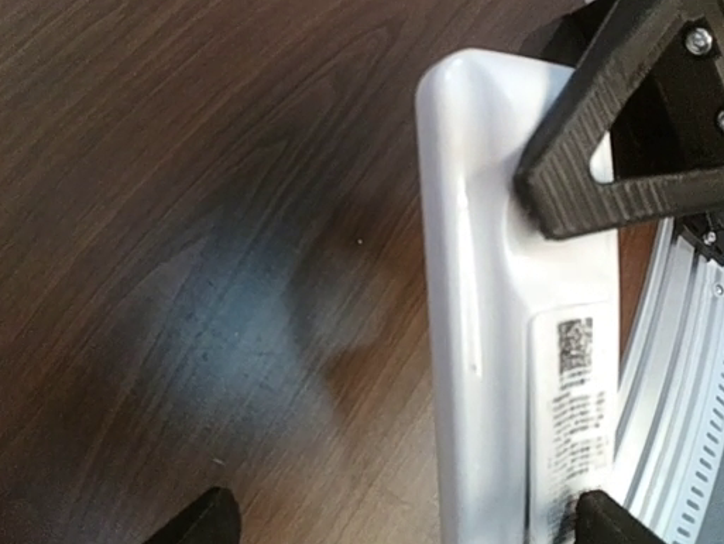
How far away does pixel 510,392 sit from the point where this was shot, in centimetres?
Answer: The depth is 8.9 centimetres.
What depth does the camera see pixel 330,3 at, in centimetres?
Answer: Depth: 34.3 centimetres.
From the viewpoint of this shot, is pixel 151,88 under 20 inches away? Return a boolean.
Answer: true
